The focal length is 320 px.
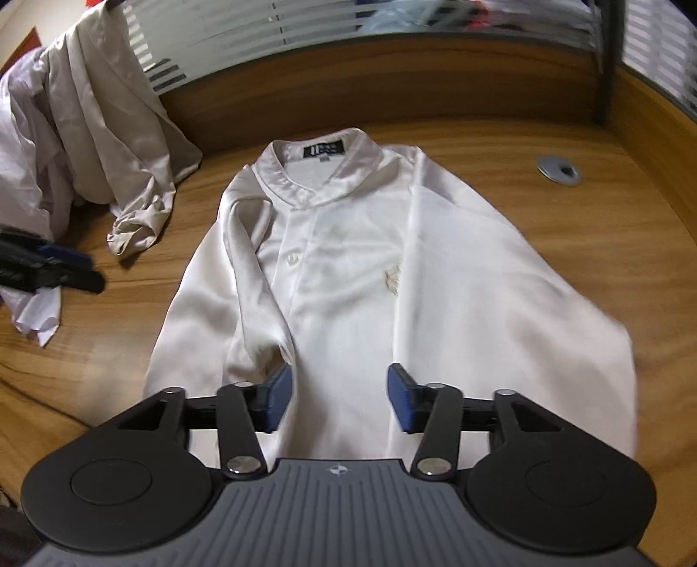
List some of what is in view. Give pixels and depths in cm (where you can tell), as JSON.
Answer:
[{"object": "round metal cable grommet", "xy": [559, 171]}, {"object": "wood-grain table", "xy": [610, 244], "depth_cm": 22.5}]

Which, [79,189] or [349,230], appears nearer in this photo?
[349,230]

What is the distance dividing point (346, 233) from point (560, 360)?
20.0 cm

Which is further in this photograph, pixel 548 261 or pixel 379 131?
pixel 379 131

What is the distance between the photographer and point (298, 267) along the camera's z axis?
10.58 inches

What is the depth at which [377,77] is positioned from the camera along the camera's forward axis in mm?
350

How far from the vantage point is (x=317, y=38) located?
31.3 centimetres

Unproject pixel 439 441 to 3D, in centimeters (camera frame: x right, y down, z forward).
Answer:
(2.1, 3.0, 5.9)

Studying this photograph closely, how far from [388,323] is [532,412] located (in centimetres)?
16.1

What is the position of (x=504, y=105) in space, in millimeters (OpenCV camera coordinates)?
(242, -274, 364)

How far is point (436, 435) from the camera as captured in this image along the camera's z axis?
0.062 meters

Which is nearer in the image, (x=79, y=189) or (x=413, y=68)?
(x=413, y=68)

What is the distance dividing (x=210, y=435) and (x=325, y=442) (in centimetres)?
7.3

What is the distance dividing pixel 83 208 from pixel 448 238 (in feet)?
2.217

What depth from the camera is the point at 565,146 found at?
1.047 ft

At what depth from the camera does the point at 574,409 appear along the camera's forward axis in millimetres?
159

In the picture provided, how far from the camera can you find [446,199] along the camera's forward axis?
26.3 cm

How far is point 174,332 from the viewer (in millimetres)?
254
